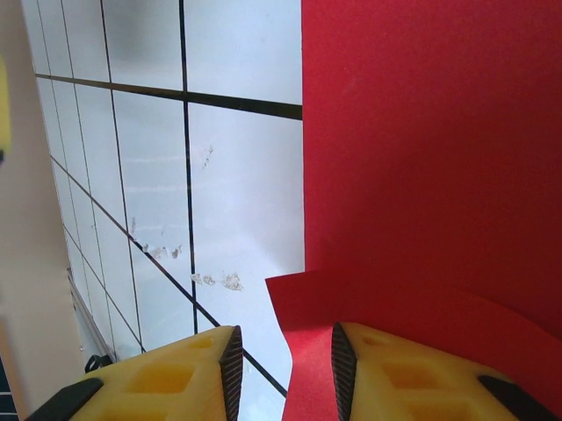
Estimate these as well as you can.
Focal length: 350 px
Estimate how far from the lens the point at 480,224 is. approx. 6.3 centimeters
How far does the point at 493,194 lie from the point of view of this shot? approx. 6.1 centimeters
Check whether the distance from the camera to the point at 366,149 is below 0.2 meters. yes
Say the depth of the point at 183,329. approx. 19.8 centimeters
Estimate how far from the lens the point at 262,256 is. approx. 12.2 centimeters
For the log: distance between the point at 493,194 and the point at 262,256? approx. 7.7 centimeters
